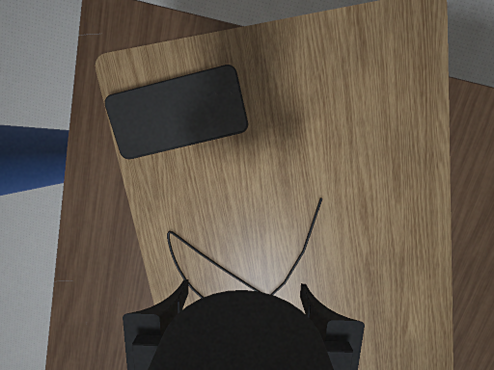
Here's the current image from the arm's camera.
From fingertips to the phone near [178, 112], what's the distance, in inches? 7.3 in
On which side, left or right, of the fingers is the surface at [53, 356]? left
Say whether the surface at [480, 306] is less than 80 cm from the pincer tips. yes
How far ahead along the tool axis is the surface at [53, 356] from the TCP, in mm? 115 mm
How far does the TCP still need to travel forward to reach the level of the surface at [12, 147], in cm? 13.0 cm
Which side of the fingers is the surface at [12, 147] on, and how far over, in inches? left by 10.9 in
